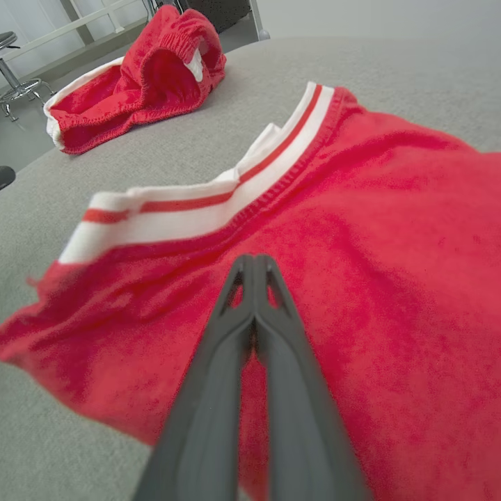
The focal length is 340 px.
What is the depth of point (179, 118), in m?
0.323
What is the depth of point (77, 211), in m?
0.248
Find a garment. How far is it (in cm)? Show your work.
Pixel: (152, 85)
Opposite edges: (64, 152), (213, 29)
Apparent size = √((213 − 64)² + (152 − 29)²) = 193 px
Real size ≈ 18.5 cm
Distance = focal length × real size / apparent size = 340 × 18.5 / 193 = 32.6 cm
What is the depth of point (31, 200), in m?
0.286
